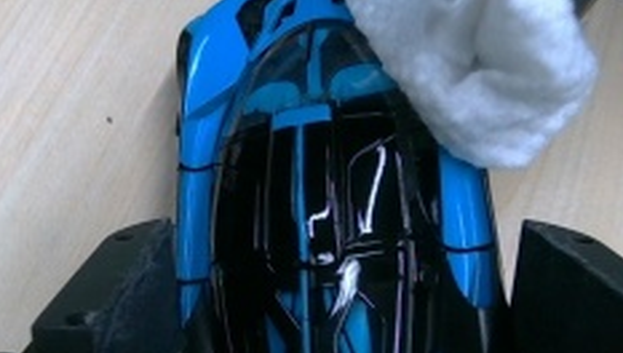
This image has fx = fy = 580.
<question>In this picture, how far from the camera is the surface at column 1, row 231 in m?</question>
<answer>0.135</answer>
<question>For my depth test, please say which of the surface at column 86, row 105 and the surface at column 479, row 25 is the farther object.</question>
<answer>surface at column 86, row 105</answer>
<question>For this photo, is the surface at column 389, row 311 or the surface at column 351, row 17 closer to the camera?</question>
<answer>surface at column 389, row 311</answer>
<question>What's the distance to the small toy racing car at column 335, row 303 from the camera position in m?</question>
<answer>0.086</answer>
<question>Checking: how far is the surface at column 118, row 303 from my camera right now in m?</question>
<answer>0.071</answer>
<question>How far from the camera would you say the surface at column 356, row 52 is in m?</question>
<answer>0.103</answer>
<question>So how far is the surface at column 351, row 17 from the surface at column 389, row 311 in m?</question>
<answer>0.054</answer>
